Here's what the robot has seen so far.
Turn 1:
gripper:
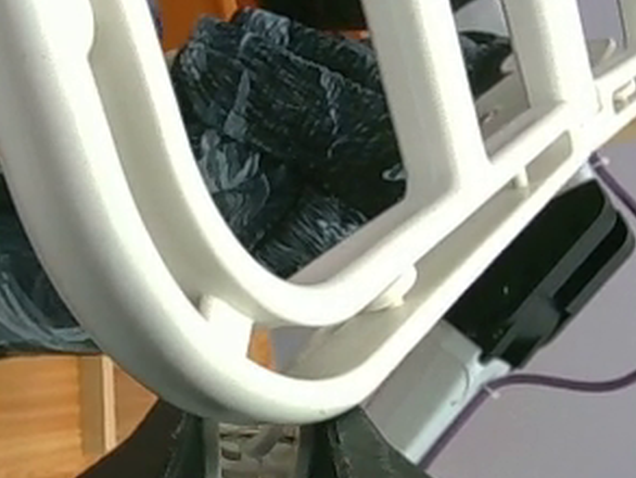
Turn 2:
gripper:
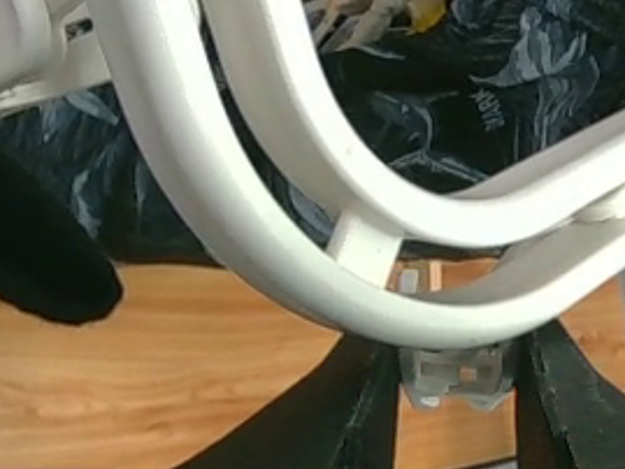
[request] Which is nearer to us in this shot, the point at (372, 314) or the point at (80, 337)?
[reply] The point at (372, 314)
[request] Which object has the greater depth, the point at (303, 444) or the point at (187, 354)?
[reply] The point at (187, 354)
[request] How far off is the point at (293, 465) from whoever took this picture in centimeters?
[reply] ~8.4cm
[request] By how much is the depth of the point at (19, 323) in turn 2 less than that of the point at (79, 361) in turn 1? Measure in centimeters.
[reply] 16.9cm
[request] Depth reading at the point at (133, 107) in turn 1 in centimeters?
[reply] ~8.5cm
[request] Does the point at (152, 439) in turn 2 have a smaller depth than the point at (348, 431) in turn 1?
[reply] No
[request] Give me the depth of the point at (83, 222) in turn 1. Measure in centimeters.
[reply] ~7.9cm
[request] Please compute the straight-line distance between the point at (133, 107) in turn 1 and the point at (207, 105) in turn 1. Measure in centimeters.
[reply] ~23.7cm
